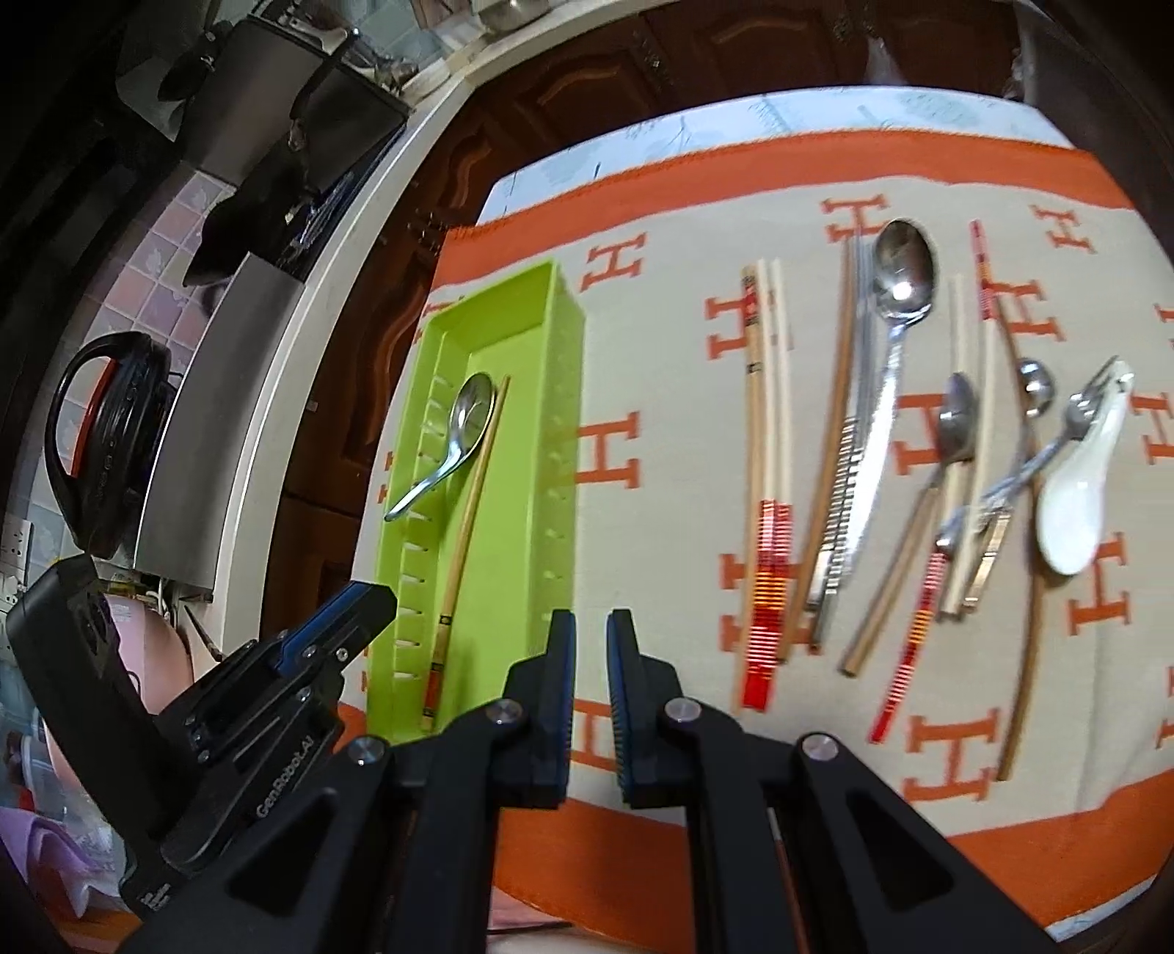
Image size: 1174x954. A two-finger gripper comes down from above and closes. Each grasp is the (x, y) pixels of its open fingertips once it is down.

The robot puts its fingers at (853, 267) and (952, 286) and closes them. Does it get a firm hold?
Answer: Yes

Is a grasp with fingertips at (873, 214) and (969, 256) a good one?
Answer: No

